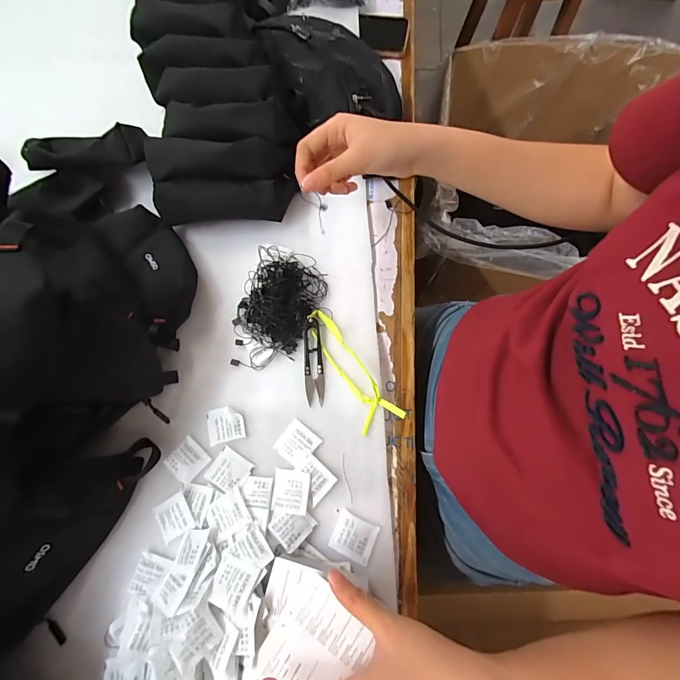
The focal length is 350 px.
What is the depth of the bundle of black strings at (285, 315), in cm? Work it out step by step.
Endpoints: (297, 253), (253, 369)
Physical size ~ 15.2 cm
Apparent size = sqrt((297 - 253)**2 + (369 - 253)**2) = 124 px
Depth = focal length * physical size / apparent size = 350 * 15.2 / 124 = 42.9 cm
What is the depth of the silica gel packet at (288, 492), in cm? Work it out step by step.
Endpoints: (294, 469), (288, 514)
Physical size ~ 4.8 cm
Apparent size = sqrt((294 - 288)**2 + (514 - 469)**2) = 45 px
Depth = focal length * physical size / apparent size = 350 * 4.8 / 45 = 37.3 cm
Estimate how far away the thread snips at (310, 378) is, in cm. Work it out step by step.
Endpoints: (314, 317), (320, 406)
Physical size ~ 10.5 cm
Apparent size = sqrt((320 - 314)**2 + (406 - 317)**2) = 89 px
Depth = focal length * physical size / apparent size = 350 * 10.5 / 89 = 41.3 cm
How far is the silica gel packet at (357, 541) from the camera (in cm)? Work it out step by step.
Endpoints: (334, 527), (373, 547)
Physical size ~ 4.6 cm
Apparent size = sqrt((373 - 334)**2 + (547 - 527)**2) = 44 px
Depth = focal length * physical size / apparent size = 350 * 4.6 / 44 = 36.6 cm
